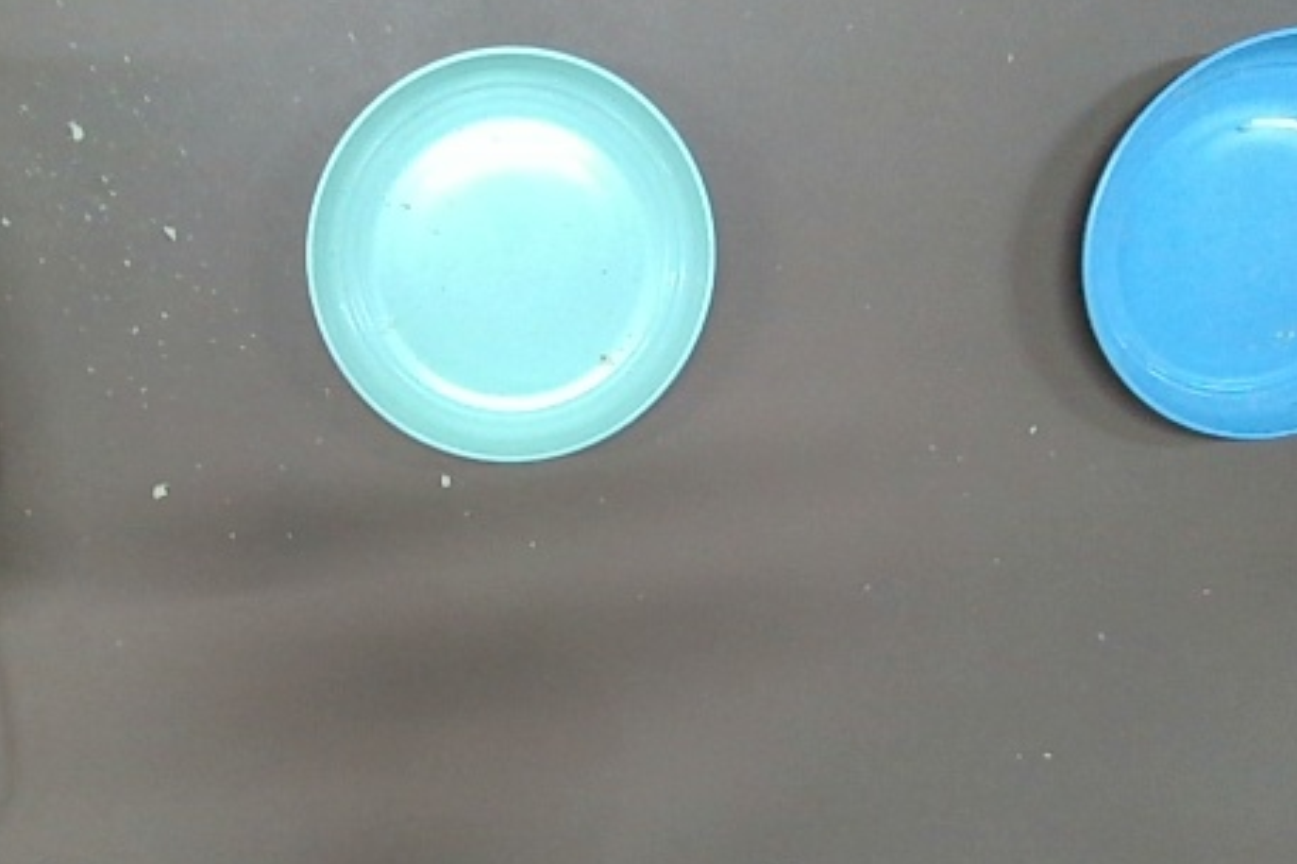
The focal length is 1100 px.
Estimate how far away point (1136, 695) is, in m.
0.62
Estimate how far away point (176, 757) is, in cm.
61.8
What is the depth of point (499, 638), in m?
0.60
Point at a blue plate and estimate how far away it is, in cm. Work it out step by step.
Position in the image: (1238, 228)
Endpoints: (1237, 46), (1237, 437)
Span in pixels = 437 - 46 = 391 px
Physical span ≈ 19.1 cm
Distance from the camera = focal length × physical span / span in pixels = 1100 × 19.1 / 391 = 53.7 cm
